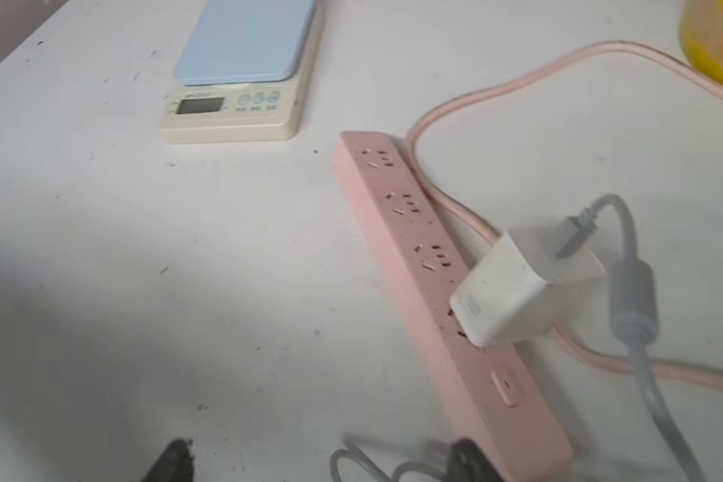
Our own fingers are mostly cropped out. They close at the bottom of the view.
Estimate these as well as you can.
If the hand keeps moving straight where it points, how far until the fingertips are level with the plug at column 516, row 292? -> 123 millimetres
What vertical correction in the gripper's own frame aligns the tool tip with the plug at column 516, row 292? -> down by 56 millimetres
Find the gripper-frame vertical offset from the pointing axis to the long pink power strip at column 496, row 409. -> down by 108 millimetres
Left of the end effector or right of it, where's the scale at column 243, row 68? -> left
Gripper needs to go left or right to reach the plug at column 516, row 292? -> right
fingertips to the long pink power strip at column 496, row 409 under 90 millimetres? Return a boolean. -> false
